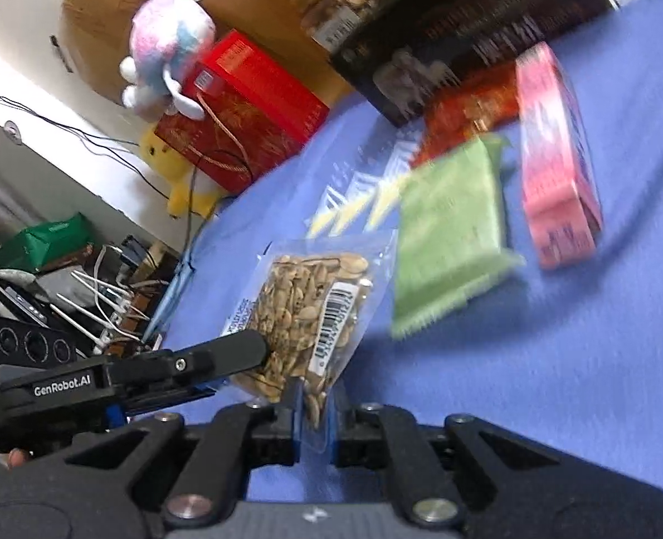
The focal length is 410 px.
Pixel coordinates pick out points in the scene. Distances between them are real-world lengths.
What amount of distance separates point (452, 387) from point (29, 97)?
106.4cm

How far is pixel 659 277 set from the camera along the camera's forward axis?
0.09 metres

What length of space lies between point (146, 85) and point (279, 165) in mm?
231

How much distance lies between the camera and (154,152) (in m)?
0.66

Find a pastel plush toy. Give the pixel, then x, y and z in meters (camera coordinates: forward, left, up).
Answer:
[170,48], at (0.450, 0.204, 0.288)

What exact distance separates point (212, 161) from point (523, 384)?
1.955 feet

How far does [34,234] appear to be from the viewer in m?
0.79

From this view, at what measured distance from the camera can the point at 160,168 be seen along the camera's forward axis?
0.68 metres

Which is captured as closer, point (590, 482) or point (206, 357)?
point (590, 482)

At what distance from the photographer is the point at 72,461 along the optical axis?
0.06 meters

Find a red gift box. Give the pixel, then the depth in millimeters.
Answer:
(240, 110), 513 millimeters

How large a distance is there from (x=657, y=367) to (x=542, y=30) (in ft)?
0.66

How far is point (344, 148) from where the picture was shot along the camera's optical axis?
400mm

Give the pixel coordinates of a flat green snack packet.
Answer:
[452,238]

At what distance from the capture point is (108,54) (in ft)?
2.05

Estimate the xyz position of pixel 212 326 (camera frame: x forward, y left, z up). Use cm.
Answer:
(38.9, 11.6, -5.5)

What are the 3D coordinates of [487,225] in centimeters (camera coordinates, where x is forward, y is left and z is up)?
(14.4, -5.7, 1.7)

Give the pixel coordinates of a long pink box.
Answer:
(555, 160)

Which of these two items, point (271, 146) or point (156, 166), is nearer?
point (271, 146)

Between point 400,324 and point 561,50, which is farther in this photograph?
point 561,50

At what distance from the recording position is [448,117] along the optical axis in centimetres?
23.6
